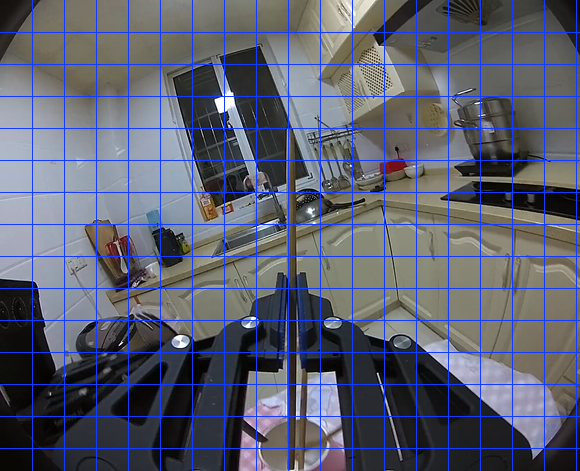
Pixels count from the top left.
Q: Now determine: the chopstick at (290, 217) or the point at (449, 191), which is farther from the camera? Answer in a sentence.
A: It's the point at (449, 191).
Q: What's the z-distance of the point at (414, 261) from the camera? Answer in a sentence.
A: The point at (414, 261) sits about 1.037 m away.
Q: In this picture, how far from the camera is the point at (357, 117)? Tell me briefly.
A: 1.508 m from the camera.
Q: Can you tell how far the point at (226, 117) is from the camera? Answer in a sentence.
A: It's roughly 1.593 m from the lens.
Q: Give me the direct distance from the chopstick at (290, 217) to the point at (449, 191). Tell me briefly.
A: Close to 1.045 m.
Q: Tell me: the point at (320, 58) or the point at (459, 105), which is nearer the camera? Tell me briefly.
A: The point at (459, 105), by the look of it.
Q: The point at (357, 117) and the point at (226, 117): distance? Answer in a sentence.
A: My estimate is 1.015 m.
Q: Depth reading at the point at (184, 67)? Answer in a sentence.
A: I'd estimate 1.429 m.
